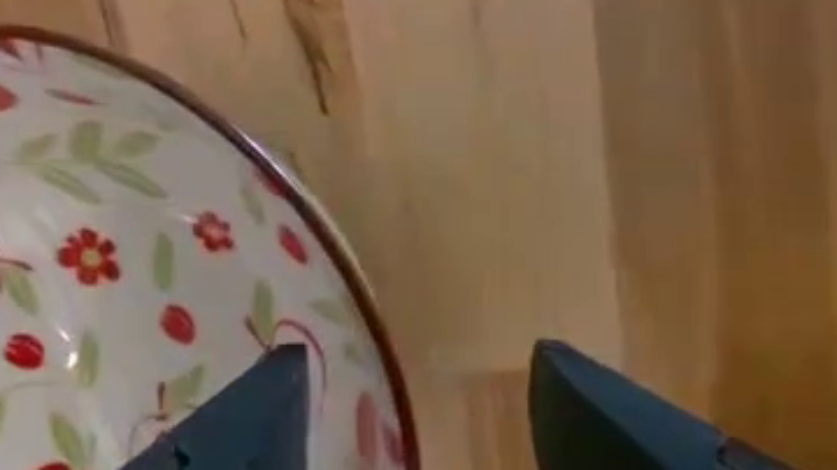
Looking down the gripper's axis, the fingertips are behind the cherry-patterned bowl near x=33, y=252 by six centimetres.
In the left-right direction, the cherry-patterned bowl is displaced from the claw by eight centimetres to the left.
